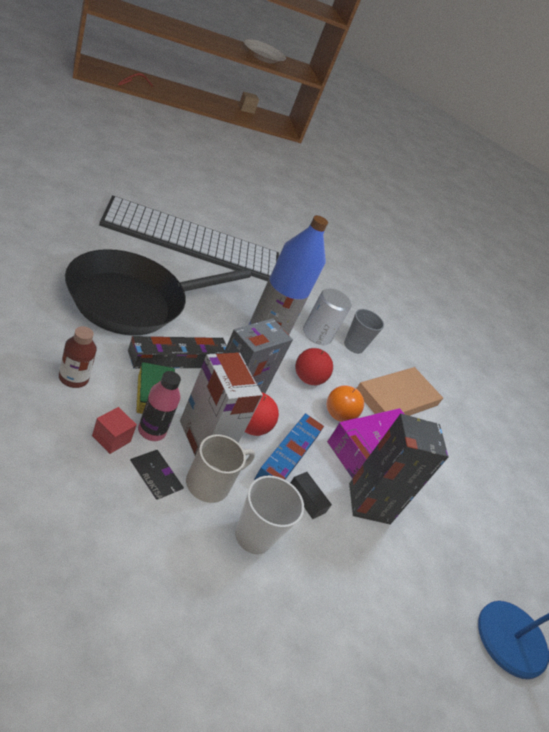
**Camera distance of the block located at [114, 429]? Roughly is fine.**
Depth: 1016 millimetres.

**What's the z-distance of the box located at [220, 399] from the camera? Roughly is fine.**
Depth: 1004 millimetres.

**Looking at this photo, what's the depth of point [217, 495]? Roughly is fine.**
Point [217, 495] sits about 1030 millimetres away.

